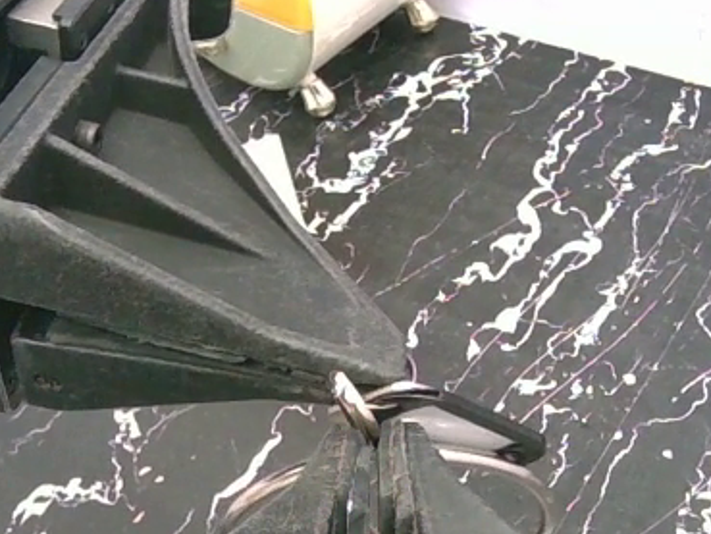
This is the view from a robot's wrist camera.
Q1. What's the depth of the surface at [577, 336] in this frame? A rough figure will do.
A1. 44 cm from the camera.

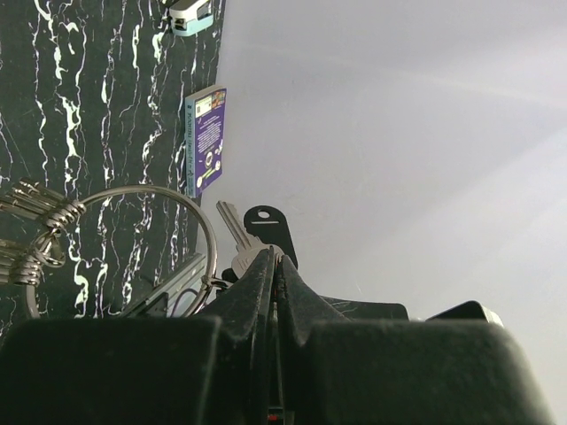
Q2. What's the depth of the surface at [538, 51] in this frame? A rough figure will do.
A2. 61 cm from the camera.

